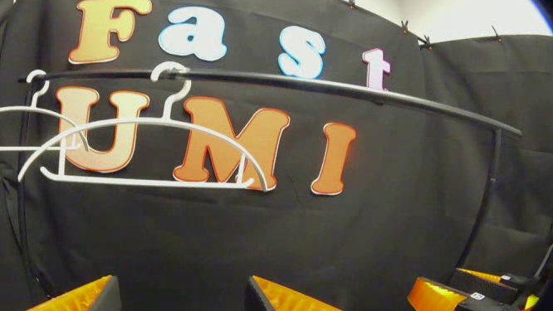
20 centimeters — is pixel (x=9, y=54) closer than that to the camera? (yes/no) no
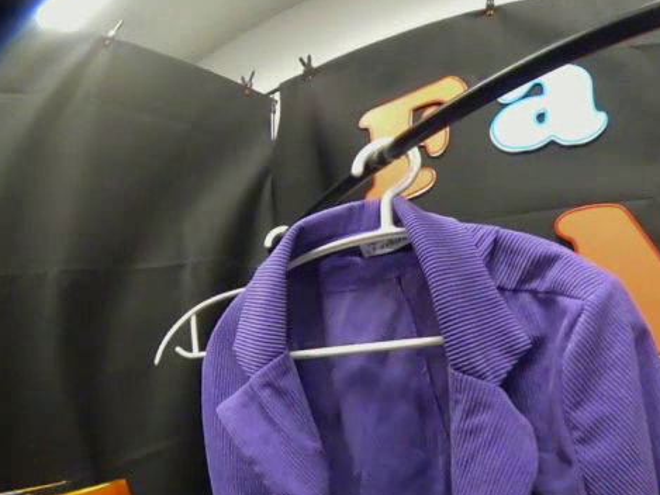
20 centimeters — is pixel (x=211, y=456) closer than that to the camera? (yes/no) no
